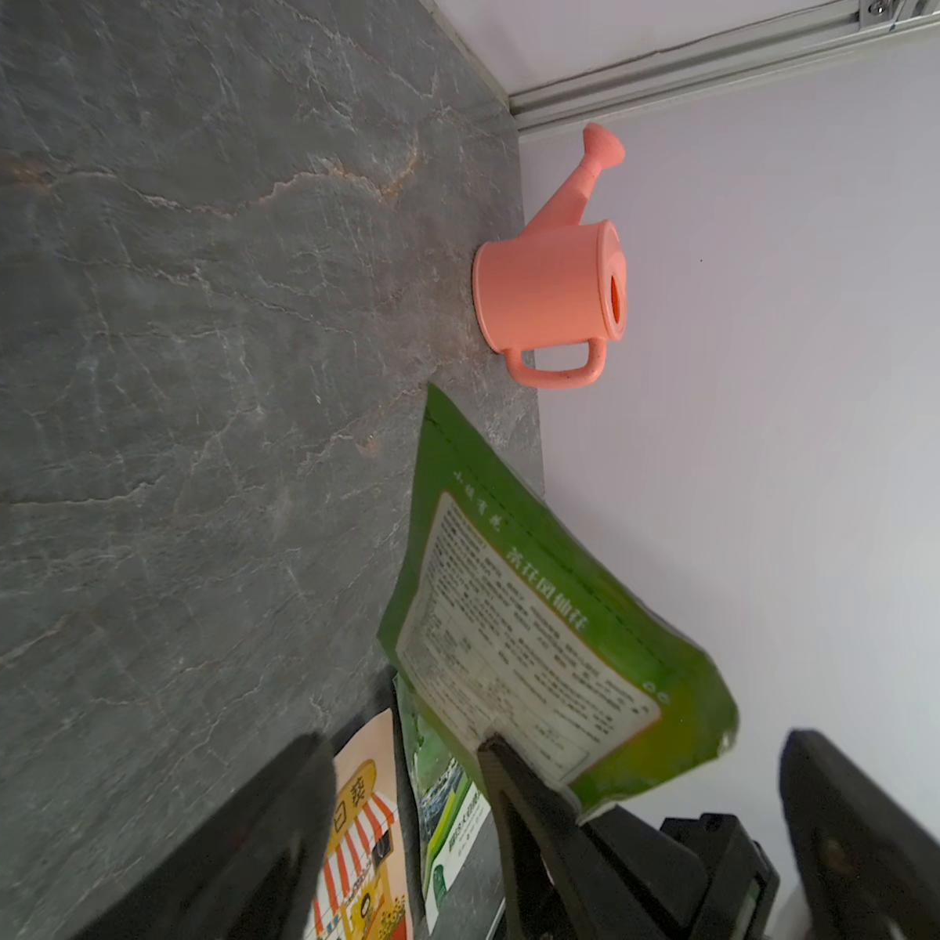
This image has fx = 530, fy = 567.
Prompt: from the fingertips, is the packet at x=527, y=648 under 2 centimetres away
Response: No

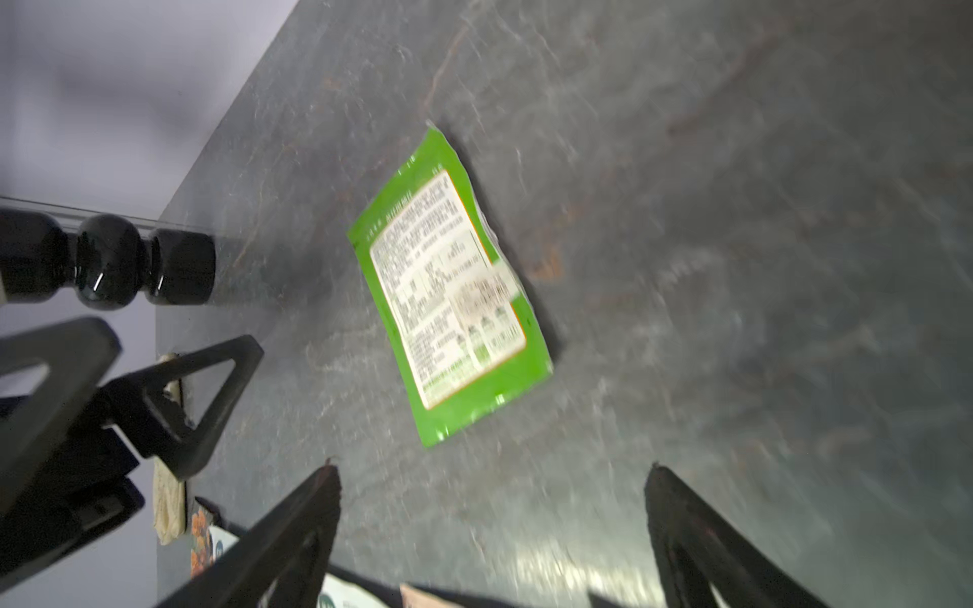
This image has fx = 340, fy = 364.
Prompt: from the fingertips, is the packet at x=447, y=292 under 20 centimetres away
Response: Yes

